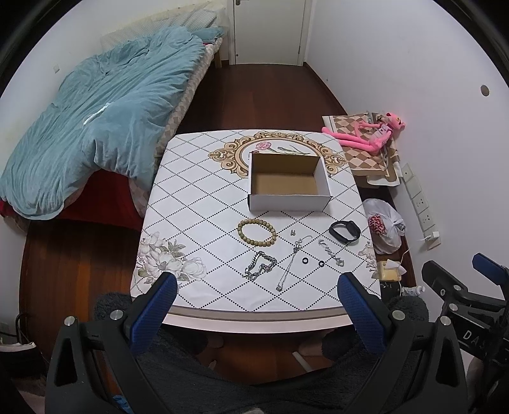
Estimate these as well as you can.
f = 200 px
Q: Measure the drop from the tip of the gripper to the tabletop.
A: 27.0cm
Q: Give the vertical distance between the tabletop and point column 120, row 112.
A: 16.5cm
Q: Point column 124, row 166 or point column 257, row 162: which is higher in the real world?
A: point column 124, row 166
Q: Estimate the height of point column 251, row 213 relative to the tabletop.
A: 0.0cm
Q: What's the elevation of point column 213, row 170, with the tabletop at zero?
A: 0.0cm
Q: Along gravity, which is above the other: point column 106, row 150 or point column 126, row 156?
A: point column 106, row 150
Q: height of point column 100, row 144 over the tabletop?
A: 14.7cm
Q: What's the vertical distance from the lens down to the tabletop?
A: 40.2cm
